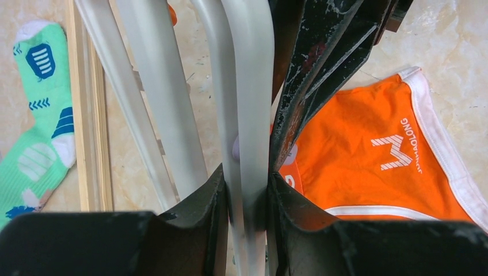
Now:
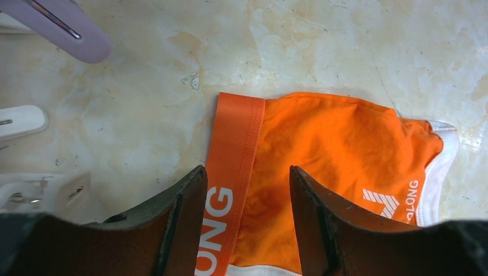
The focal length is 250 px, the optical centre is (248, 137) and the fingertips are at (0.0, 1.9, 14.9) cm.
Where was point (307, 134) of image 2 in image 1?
[316, 126]
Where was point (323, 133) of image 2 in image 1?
[326, 120]
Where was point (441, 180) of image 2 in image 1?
[430, 106]
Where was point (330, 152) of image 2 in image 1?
[336, 129]
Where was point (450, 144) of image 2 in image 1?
[418, 82]
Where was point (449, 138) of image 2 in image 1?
[415, 79]
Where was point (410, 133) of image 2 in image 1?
[379, 93]
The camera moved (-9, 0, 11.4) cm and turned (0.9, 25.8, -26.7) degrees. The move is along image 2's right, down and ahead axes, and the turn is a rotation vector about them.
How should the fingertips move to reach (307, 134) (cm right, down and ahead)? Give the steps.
In image 1: (316, 126)
Lens distortion: small
Without the rotation = (316, 126) rotated by (-0.9, -25.8, 26.7) degrees = (202, 135)
Shift in x = 202 - 307 = -105 px
Pixels from centre = 202 - 248 = -46 px
Depth = (focal length · move right - pixels from centre · move ahead) / shift = (250 · (-9) - (-46) · 11.4) / (-105) = (-2250 - (-524.4)) / (-105) = -1725.6 / (-105) = 16.4 cm
Right of the camera = (x - centre x) · depth / focal length = (307 - 248) · 16.4 / 250 = 3.9 cm
Down from the camera = (y - centre y) · depth / focal length = (134 - 137) · 16.4 / 250 = -0.2 cm
From the fingertips = (right, down, depth) - fingertips = (3.9, -0.2, 16.4) - (0.0, 1.9, 14.9) = (3.9, -2.1, 1.5) cm
Would the fingertips close on that exact spot? no
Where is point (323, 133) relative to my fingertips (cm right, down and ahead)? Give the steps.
In image 1: (326, 120)
Lens distortion: small
Without the rotation = (326, 120) rotated by (-0.9, -25.8, 26.7) degrees = (213, 134)
Shift in x = 213 - 323 = -110 px
Pixels from centre = 213 - 248 = -35 px
Depth = (focal length · move right - pixels from centre · move ahead) / shift = (250 · (-9) - (-35) · 11.4) / (-110) = (-2250 - (-399)) / (-110) = -1851 / (-110) = 16.8 cm
Right of the camera = (x - centre x) · depth / focal length = (323 - 248) · 16.8 / 250 = 5.0 cm
Down from the camera = (y - centre y) · depth / focal length = (133 - 137) · 16.8 / 250 = -0.3 cm
From the fingertips = (right, down, depth) - fingertips = (5.0, -0.3, 16.8) - (0.0, 1.9, 14.9) = (5.0, -2.2, 1.9) cm
Would the fingertips close on that exact spot? no
